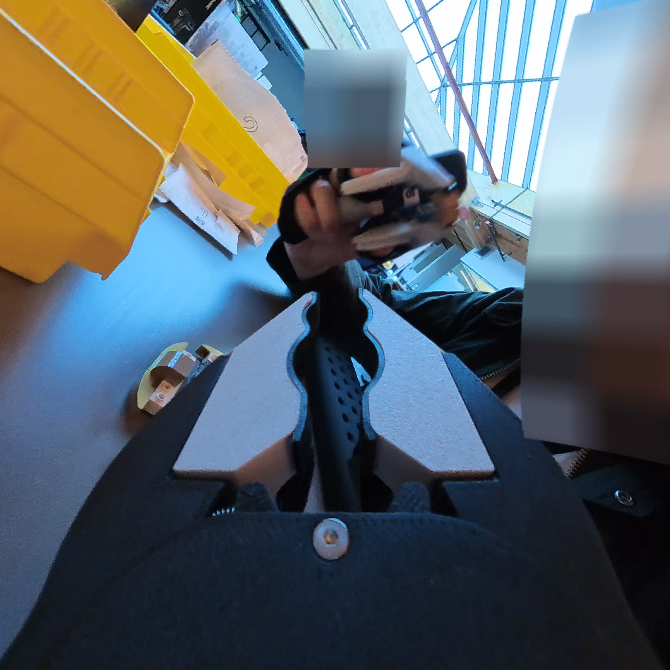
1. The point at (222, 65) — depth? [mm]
537 mm
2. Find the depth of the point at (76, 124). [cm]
11.7 cm
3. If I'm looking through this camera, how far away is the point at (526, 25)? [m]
4.588 m
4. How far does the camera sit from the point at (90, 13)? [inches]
8.8 in
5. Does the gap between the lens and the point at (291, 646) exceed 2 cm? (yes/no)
yes
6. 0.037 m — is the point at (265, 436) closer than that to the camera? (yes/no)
no
